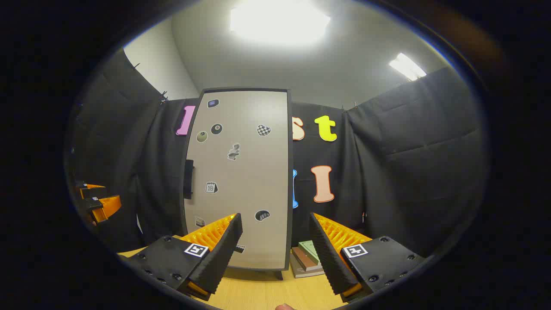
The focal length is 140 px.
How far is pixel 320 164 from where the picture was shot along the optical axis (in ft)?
3.587

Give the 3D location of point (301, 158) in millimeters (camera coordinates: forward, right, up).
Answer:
(1103, 203, -5)

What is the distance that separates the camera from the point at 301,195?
1032 millimetres

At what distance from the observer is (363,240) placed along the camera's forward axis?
0.246 feet

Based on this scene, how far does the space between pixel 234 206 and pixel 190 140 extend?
0.310 meters

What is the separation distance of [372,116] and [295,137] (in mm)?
648

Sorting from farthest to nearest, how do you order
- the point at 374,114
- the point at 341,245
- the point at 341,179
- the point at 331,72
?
the point at 331,72 > the point at 341,179 > the point at 374,114 > the point at 341,245

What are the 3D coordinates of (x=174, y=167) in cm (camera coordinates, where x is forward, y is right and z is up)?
(74.1, -68.8, -7.3)

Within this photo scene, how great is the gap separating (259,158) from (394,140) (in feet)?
2.633

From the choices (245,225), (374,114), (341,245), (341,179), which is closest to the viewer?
(341,245)

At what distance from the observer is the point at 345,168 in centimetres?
95.0

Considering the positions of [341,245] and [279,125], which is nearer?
[341,245]

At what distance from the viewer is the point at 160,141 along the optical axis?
755 millimetres

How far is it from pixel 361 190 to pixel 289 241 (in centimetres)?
68.1

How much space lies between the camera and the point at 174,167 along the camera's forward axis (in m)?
0.743

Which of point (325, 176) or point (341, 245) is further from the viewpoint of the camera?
point (325, 176)

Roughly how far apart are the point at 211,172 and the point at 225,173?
51mm

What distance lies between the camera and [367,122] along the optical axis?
2.688ft

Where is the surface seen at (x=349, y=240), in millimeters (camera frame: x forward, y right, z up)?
(79, 57, -74)

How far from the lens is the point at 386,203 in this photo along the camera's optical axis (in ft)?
1.978

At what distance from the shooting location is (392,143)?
620 mm

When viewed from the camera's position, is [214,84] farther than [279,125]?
Yes

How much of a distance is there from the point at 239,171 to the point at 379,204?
84.0 cm
